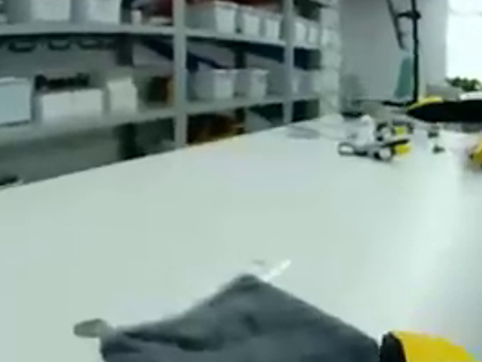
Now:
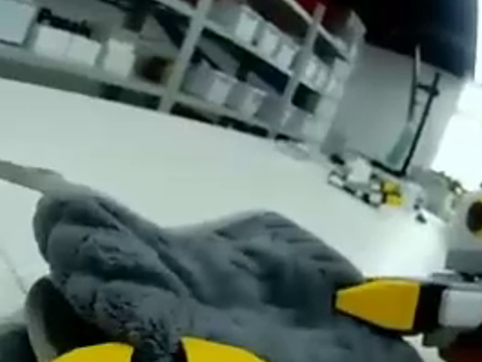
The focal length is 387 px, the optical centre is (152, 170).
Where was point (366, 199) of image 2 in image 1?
[377, 157]
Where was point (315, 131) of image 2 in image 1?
[327, 84]
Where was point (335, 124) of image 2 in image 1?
[343, 69]
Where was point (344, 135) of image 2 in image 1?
[355, 75]
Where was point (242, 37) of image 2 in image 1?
[225, 30]
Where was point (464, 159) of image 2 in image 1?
[474, 54]
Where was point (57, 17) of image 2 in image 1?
[52, 79]
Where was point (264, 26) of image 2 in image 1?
[241, 11]
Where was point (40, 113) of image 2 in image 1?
[78, 208]
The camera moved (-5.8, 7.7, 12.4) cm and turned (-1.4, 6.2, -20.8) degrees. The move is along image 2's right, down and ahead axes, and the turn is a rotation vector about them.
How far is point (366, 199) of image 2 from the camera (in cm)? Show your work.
In image 1: (377, 157)
Lens distortion: too large to triangulate
Depth ~ 99.1 cm
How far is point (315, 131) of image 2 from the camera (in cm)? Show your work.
In image 1: (327, 84)
Lens distortion: too large to triangulate
Depth ~ 470.1 cm
